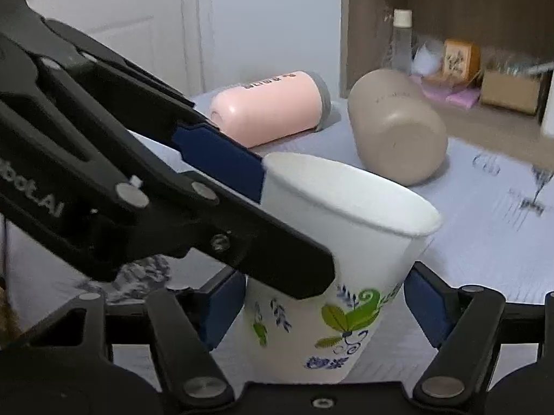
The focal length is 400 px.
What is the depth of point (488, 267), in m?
0.244
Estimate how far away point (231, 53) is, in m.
1.461
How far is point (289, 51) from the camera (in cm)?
130.8
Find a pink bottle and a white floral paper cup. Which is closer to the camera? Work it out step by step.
Pink bottle: at (271, 108), depth ≈ 36.8 cm
White floral paper cup: at (374, 223), depth ≈ 10.2 cm
Comparison: 10.2 < 36.8
Answer: white floral paper cup
